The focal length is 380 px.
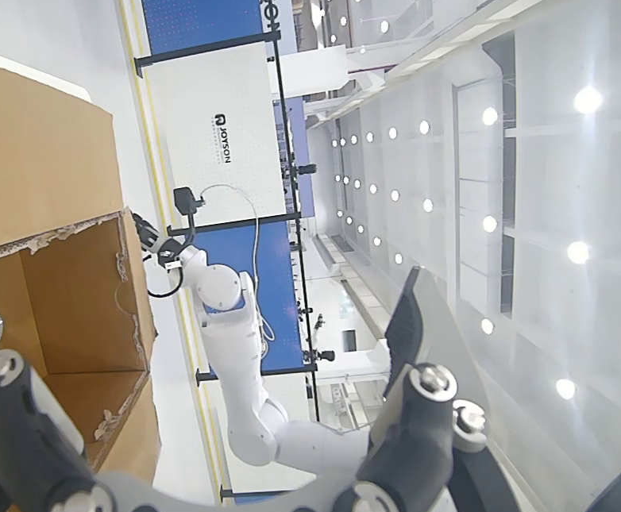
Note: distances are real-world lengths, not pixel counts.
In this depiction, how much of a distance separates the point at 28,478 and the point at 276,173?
3147 mm

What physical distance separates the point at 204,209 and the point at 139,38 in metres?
1.435

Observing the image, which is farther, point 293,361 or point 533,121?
point 533,121

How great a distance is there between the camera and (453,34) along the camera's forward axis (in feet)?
15.726

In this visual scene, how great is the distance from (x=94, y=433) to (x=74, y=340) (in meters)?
0.160

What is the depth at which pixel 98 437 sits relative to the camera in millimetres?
355

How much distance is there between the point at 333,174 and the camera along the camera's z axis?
787.9cm

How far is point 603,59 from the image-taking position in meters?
3.961

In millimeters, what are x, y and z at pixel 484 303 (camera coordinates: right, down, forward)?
(2361, 659, 5798)

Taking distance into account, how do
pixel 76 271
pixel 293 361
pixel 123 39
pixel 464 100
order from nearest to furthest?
pixel 76 271
pixel 123 39
pixel 293 361
pixel 464 100

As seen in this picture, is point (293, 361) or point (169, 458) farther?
point (293, 361)

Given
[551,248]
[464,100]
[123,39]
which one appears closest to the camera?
[123,39]

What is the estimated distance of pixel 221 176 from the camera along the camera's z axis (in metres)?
3.074

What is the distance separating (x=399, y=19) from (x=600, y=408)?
5628 mm

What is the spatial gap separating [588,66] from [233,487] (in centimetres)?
547.4

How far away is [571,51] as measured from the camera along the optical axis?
423.7 centimetres

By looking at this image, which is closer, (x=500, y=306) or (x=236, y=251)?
(x=236, y=251)

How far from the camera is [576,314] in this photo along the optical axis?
4608 mm

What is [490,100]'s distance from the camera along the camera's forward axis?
17.029 feet

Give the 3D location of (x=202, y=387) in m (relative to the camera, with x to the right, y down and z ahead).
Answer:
(-1.040, 1.291, 3.581)

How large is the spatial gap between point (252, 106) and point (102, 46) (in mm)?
1165

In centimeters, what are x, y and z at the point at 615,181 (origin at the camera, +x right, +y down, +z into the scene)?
(284.2, -70.0, 404.9)

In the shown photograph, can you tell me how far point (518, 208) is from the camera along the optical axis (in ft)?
16.817
